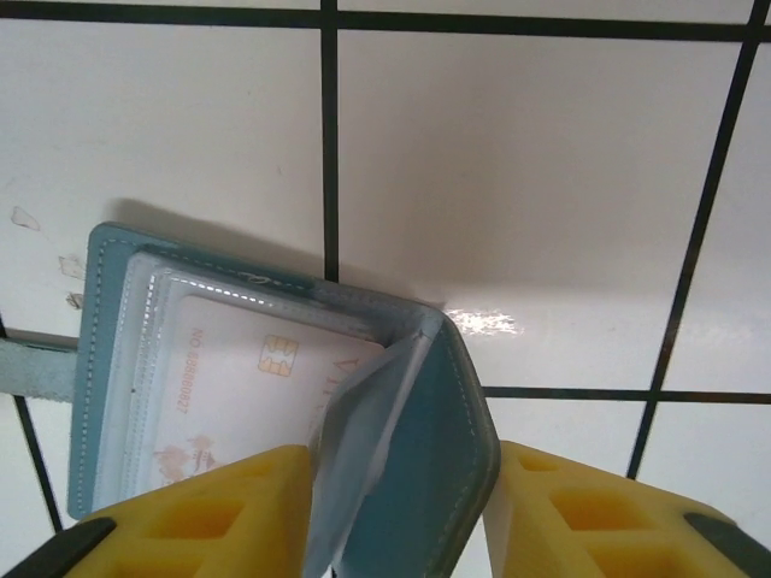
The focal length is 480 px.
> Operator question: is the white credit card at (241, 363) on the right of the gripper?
no
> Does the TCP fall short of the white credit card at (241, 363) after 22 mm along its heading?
yes
